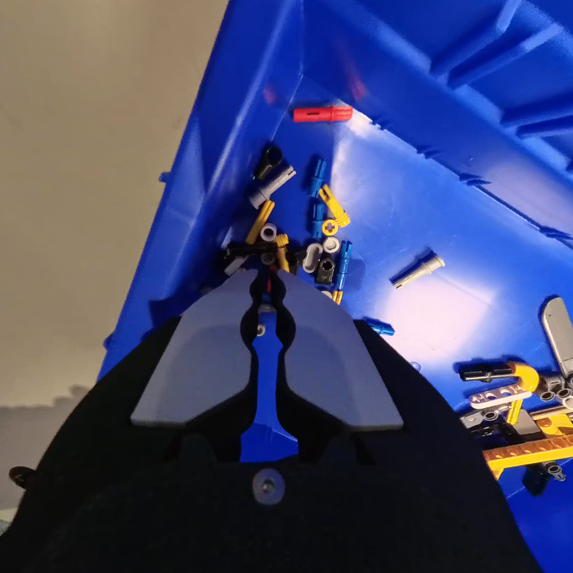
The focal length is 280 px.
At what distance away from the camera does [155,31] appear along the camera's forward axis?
0.112 metres

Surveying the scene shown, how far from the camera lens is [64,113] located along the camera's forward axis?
0.404ft

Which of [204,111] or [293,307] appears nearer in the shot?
[204,111]

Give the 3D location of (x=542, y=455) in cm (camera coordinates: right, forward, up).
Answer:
(14.6, 17.1, -9.8)

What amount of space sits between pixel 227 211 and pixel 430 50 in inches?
3.16

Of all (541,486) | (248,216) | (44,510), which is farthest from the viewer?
(541,486)

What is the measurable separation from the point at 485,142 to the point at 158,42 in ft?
0.422

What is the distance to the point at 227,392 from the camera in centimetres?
6.9

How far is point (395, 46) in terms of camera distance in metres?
0.071

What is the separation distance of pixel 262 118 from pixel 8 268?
172 millimetres

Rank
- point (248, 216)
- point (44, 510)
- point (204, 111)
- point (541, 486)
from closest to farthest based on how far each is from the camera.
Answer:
1. point (44, 510)
2. point (204, 111)
3. point (248, 216)
4. point (541, 486)

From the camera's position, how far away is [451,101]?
79mm

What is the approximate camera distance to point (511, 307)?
6.01 inches

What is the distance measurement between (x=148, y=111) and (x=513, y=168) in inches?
5.65

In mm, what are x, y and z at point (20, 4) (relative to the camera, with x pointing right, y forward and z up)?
(-109, 108, 114)

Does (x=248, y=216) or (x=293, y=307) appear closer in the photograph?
(x=293, y=307)

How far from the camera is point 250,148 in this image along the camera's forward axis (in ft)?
0.325

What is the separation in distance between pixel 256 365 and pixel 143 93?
12.7 cm

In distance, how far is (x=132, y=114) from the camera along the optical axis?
0.404ft

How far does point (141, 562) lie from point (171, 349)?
0.048m

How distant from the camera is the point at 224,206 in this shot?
10.8 cm

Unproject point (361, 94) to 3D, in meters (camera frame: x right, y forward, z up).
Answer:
(0.026, 0.104, 0.068)
